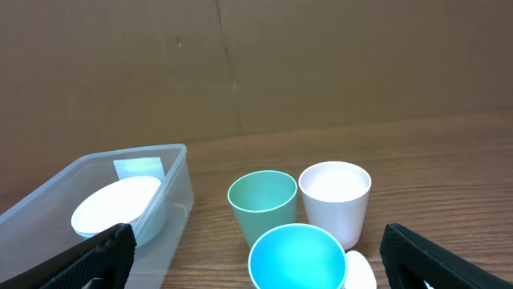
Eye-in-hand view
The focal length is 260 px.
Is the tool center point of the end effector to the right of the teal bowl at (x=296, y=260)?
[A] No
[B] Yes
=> [A]
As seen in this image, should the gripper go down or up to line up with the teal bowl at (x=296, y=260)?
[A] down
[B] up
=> [A]
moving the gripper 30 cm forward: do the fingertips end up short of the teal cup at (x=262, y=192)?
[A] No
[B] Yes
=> [A]
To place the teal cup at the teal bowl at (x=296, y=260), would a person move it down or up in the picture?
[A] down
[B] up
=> [A]
